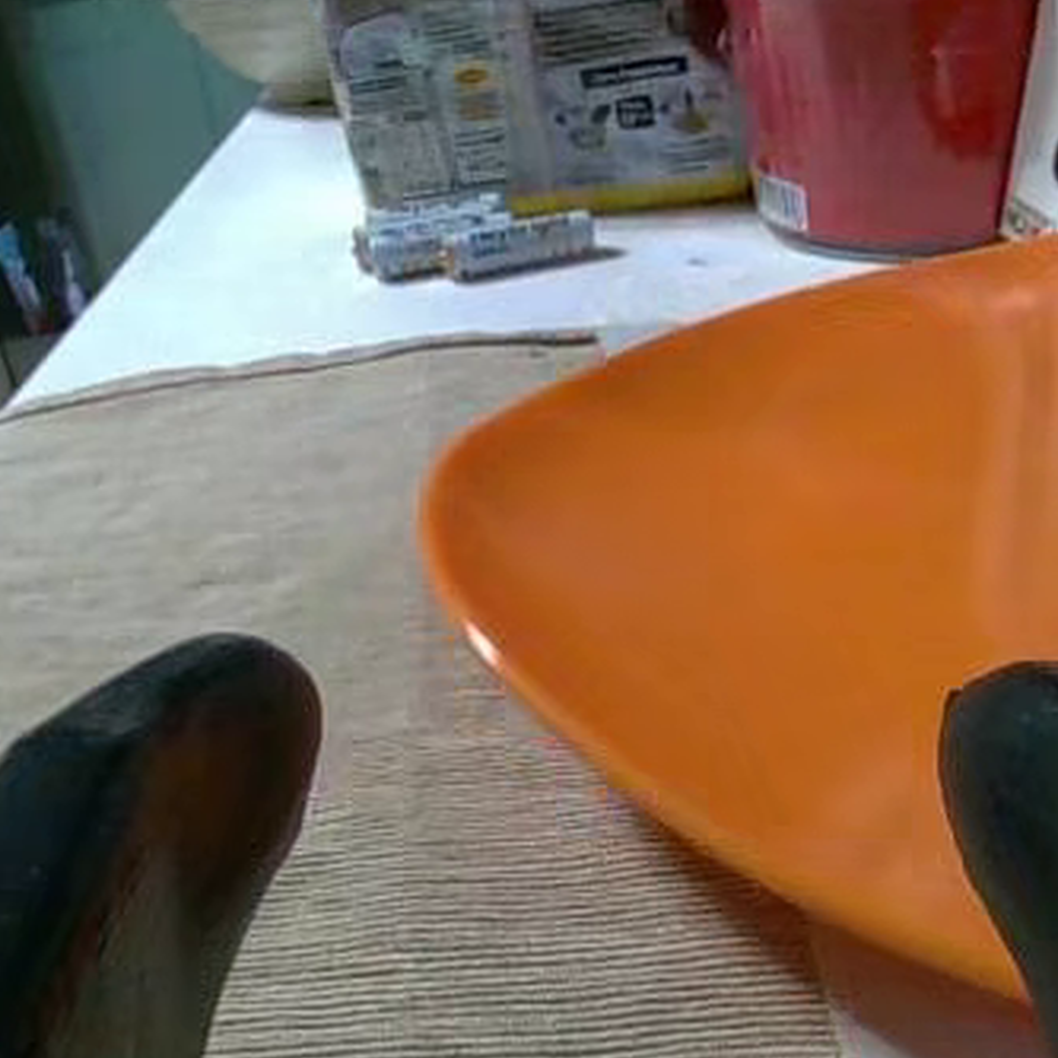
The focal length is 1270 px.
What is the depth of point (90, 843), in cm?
7.0
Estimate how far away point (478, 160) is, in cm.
42.9
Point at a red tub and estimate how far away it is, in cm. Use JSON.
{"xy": [881, 30], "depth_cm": 32.1}
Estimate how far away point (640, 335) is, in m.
0.330
